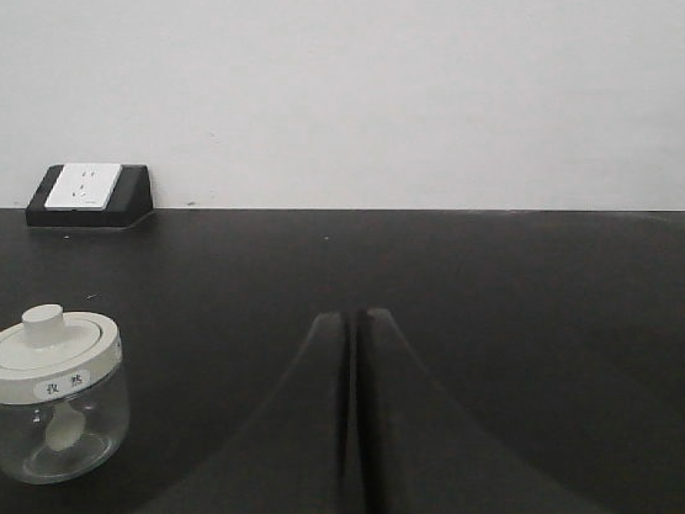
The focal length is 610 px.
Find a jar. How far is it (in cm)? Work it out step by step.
Position in the image: (51, 409)
Opposite edges: (41, 306), (63, 481)
Size in the image = √((63 - 41)² + (481 - 306)²) = 176 px
Real size ≈ 10.6 cm
Depth = focal length × real size / size in the image = 610 × 10.6 / 176 = 36.7 cm
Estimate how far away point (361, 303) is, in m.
0.61
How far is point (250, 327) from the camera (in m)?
0.57
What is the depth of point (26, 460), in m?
0.36
